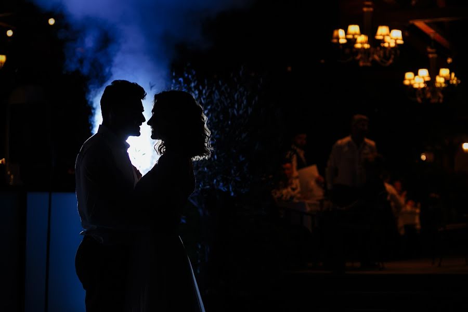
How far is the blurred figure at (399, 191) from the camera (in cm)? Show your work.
Opposite edges: (395, 181), (405, 202)
Actual size ≈ 37.5 cm
Size in pixels = sqrt((405 - 395)^2 + (202 - 181)^2) = 23 px
Focal length ≈ 690 px
Depth = focal length * actual size / size in pixels = 690 * 37.5 / 23 = 1125.0 cm
